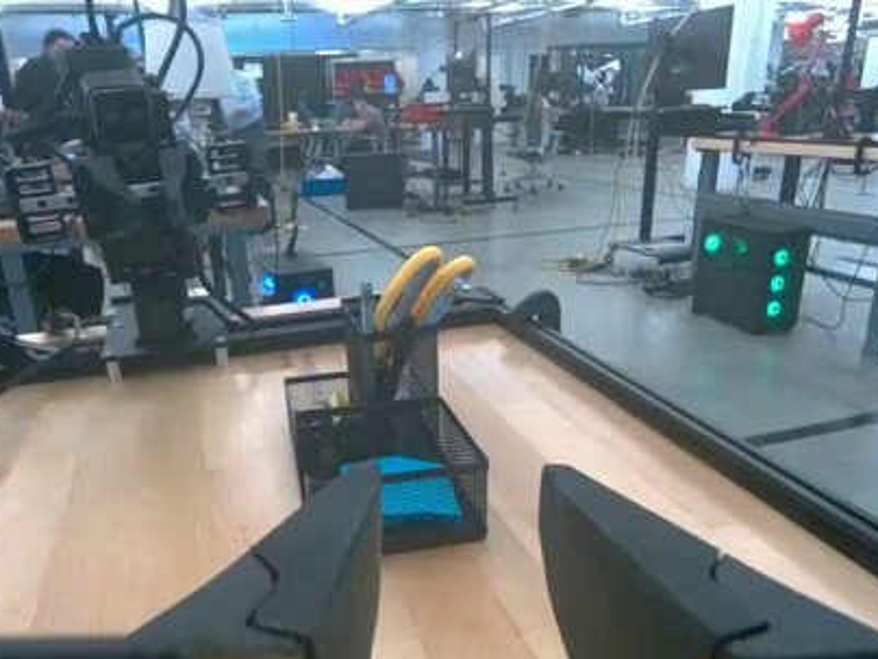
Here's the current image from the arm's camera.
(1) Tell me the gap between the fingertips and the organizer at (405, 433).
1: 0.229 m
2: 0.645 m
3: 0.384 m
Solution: 3
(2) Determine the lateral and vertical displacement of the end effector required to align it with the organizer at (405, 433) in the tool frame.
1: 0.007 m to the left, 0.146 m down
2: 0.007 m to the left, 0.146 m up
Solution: 1
